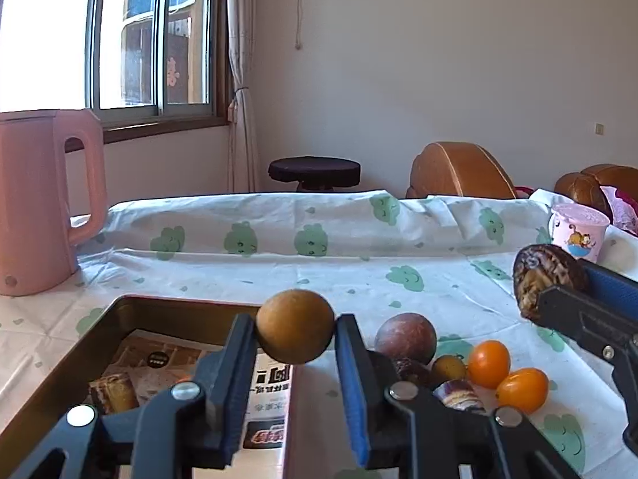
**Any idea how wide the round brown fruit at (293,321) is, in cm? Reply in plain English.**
The round brown fruit at (293,321) is roughly 2.6 cm across.

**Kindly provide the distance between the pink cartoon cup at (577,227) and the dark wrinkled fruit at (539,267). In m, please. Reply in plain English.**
Between the pink cartoon cup at (577,227) and the dark wrinkled fruit at (539,267), the distance is 0.393 m.

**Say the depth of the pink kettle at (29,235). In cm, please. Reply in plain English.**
The camera sees the pink kettle at (29,235) at a depth of 32.0 cm.

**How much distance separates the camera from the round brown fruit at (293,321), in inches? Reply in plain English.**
Relative to the camera, the round brown fruit at (293,321) sits at a depth of 4.3 in.

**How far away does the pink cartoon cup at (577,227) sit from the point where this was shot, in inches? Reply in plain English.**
Measured from the camera, the pink cartoon cup at (577,227) is 14.9 in away.

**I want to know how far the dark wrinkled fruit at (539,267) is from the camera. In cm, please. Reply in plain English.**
In camera coordinates, the dark wrinkled fruit at (539,267) has a depth of 12.3 cm.

